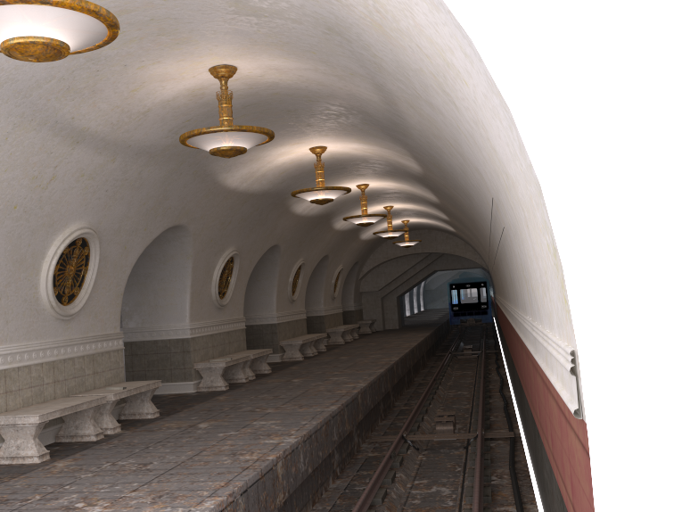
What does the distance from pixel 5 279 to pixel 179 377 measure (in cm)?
590

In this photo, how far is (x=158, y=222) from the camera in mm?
11853

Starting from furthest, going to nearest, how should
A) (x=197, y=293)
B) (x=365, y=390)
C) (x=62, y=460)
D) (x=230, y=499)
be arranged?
(x=197, y=293)
(x=365, y=390)
(x=62, y=460)
(x=230, y=499)

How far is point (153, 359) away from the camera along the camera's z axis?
14.2 metres

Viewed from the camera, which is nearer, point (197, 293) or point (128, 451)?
point (128, 451)

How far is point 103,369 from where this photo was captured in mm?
10858

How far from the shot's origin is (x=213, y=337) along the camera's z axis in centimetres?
1532

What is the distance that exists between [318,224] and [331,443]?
10895mm

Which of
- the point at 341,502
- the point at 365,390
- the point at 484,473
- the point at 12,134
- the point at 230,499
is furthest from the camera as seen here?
the point at 365,390

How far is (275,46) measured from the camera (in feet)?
24.7

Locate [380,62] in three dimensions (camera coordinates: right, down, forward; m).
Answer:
(0.32, -1.56, 6.39)

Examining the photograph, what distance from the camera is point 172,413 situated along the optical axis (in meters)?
11.4

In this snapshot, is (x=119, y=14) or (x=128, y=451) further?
(x=128, y=451)

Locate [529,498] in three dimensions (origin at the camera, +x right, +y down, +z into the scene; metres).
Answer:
(2.24, 2.87, 9.45)

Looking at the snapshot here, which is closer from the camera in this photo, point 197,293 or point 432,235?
point 197,293

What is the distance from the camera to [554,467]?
501 cm

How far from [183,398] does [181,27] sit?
7726 mm

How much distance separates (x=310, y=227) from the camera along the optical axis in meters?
20.3

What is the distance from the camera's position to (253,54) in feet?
25.9

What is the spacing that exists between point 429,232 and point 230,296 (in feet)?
55.6

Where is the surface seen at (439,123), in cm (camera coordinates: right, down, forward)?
(85, -114, 685)

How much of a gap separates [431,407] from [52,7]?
1439 cm

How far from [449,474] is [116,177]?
6.24m
